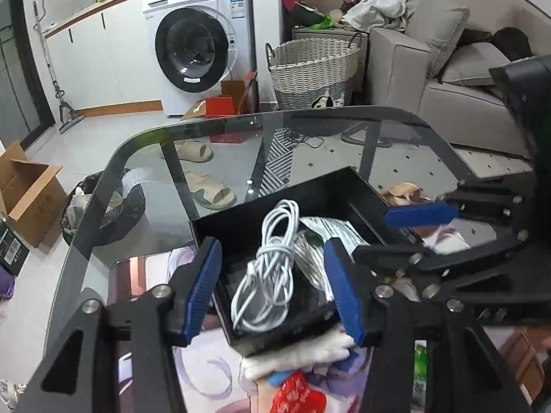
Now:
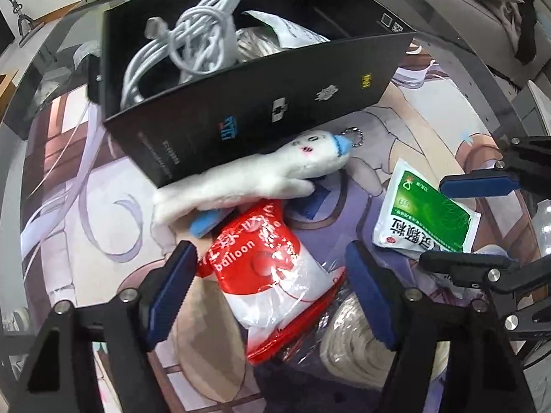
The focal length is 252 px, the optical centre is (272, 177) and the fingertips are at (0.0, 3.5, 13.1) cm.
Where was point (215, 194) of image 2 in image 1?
[287, 365]
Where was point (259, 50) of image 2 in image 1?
[310, 256]
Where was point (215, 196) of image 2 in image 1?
[287, 365]
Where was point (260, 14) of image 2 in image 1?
[311, 222]
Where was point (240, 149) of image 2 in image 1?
[301, 334]
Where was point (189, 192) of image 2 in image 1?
[270, 362]
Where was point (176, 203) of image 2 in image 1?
[262, 369]
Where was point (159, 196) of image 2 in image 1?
[247, 363]
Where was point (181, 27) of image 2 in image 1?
[262, 262]
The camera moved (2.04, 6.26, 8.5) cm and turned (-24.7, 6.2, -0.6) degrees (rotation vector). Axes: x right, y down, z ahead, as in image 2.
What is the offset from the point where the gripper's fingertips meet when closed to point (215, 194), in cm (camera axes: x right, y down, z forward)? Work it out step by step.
In image 1: (287, 365)
Lens distortion: too large to triangulate
Depth by eye ≈ 12.0 cm
Right of the camera = (x − centre x) × depth ÷ focal length = (215 − 272) × 12.0 ÷ 252 = -2.7 cm
Down from the camera = (y − centre y) × depth ÷ focal length = (194 − 177) × 12.0 ÷ 252 = 0.8 cm
From the fingertips = (right, down, depth) − fingertips = (-2.7, 0.8, 12.0) − (0.0, 3.5, 13.1) = (-2.7, -2.7, -1.1) cm
Between the fingers? no
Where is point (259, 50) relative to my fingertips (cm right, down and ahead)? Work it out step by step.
In image 1: (310, 256)
Lens distortion: too large to triangulate
Depth by eye ≈ 16.2 cm
Right of the camera ≈ -0.9 cm
Down from the camera ≈ -9.1 cm
From the fingertips = (right, down, depth) − fingertips = (-0.9, -9.1, 16.2) − (0.0, 3.5, 13.1) = (-0.9, -12.6, 3.1) cm
Between the fingers? no
